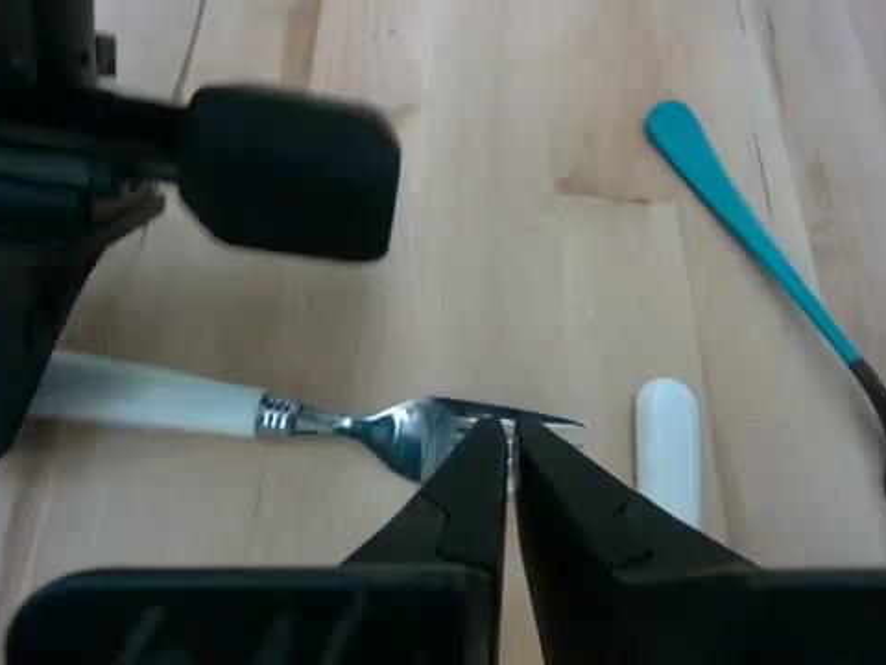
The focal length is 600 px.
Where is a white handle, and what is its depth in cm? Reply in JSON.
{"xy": [104, 390], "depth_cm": 16.6}
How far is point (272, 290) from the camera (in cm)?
18.2
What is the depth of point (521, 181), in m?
0.206
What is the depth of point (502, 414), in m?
0.173
